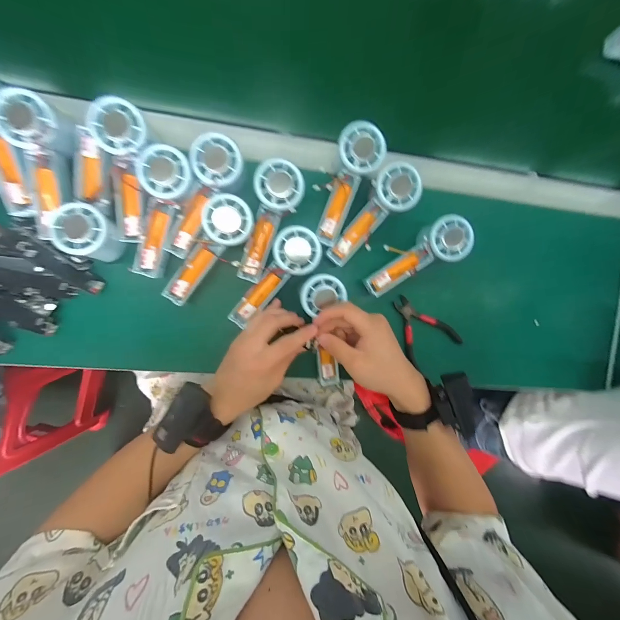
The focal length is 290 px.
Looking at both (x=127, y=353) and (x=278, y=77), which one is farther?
(x=278, y=77)

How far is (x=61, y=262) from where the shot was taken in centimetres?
36.1

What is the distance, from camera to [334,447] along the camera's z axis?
0.367 m

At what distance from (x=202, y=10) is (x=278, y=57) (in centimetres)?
21.9

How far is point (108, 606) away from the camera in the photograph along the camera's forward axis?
202 millimetres

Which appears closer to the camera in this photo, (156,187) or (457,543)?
(457,543)

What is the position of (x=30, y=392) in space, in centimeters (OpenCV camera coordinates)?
(-68.4, 20.3, 72.0)

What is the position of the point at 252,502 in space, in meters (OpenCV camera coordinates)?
(-0.053, 0.175, 0.266)

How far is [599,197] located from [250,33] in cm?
98.4

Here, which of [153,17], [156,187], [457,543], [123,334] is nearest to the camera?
[457,543]

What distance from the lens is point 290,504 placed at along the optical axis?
26.5cm

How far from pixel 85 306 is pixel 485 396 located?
712mm

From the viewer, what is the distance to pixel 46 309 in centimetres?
37.1

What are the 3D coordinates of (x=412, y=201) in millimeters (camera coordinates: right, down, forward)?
(130, -138, 373)

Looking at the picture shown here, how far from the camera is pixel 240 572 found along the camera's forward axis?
202 millimetres

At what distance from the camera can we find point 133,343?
0.419 m

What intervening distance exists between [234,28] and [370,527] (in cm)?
116.0

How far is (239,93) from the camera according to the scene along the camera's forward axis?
0.919m

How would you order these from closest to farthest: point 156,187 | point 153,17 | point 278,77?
point 156,187 → point 153,17 → point 278,77

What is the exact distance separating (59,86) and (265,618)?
3.697 ft

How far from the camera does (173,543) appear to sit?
9.39 inches

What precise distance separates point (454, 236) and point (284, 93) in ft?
2.850

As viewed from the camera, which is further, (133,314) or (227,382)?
(133,314)
